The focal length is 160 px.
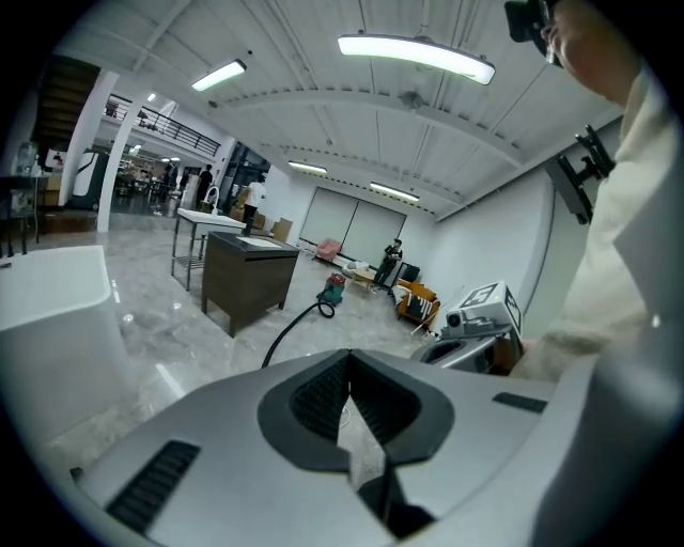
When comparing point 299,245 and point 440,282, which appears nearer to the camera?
point 440,282

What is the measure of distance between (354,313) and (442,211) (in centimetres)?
400.4

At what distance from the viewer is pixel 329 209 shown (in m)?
5.75

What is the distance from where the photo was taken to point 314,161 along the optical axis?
377.8 centimetres

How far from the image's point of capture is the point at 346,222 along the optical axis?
5658 millimetres

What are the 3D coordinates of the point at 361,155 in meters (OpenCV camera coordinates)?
(0.359, -2.581, 3.085)

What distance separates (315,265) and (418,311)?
3098 mm

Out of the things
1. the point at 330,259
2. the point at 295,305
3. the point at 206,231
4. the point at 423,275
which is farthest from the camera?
the point at 330,259

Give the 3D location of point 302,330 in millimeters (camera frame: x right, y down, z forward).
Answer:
(-450, 617, 1632)

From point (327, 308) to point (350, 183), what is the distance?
4.65m

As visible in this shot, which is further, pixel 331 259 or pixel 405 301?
pixel 331 259

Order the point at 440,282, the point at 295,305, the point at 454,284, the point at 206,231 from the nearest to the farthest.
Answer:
1. the point at 206,231
2. the point at 295,305
3. the point at 454,284
4. the point at 440,282

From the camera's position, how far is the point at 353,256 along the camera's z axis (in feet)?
18.95

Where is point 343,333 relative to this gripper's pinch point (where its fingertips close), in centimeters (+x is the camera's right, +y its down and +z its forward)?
(-2.9, 67.8, 174.5)

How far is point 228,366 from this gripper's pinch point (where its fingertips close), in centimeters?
125.6

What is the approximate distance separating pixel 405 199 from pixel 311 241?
11.963 feet

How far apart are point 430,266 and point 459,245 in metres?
1.34

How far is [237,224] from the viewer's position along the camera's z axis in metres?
1.67

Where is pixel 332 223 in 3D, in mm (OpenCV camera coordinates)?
(-458, -1799, 5775)

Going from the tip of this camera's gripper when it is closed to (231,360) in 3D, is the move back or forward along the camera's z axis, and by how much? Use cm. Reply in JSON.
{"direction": "forward", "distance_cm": 81.5}

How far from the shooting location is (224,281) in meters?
1.05

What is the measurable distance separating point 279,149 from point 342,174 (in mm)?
2035

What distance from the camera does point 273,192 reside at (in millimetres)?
6096

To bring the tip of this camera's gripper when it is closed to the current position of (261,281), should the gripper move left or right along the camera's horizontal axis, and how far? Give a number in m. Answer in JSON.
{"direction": "left", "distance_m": 0.727}

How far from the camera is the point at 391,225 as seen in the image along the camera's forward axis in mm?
5342

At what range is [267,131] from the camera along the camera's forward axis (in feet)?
9.57

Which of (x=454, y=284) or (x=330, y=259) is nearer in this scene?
(x=454, y=284)
